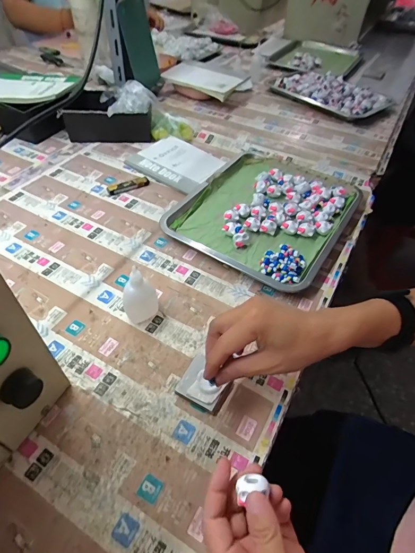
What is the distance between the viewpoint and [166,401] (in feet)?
1.225

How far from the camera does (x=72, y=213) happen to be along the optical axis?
58.4cm

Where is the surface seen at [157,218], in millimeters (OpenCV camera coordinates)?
(-86, -101, 580)

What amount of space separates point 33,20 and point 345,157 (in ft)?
3.652

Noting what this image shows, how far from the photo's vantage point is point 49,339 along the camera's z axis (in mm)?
421

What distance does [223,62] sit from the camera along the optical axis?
946mm

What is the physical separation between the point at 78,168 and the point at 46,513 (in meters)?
0.587

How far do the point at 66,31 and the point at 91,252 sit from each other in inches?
39.13

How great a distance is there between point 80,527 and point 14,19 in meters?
1.444

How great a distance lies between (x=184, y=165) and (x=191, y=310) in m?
0.344

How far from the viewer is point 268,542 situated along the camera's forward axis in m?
0.231

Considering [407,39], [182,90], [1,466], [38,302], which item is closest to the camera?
[1,466]

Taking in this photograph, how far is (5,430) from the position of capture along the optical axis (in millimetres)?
313

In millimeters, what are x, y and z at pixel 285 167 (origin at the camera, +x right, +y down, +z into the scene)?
(150, -209, 644)

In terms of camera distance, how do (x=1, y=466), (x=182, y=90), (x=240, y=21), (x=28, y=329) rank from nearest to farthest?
(x=28, y=329)
(x=1, y=466)
(x=182, y=90)
(x=240, y=21)

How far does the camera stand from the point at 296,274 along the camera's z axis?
0.494m

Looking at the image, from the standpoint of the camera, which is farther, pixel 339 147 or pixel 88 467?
pixel 339 147

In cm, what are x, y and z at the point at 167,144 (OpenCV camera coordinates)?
(-8.6, -28.4, 72.1)

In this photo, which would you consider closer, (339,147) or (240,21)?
(339,147)

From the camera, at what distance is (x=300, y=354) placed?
30.6cm

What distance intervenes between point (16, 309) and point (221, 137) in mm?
599

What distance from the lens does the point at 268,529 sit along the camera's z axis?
0.236 m

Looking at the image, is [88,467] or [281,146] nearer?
[88,467]
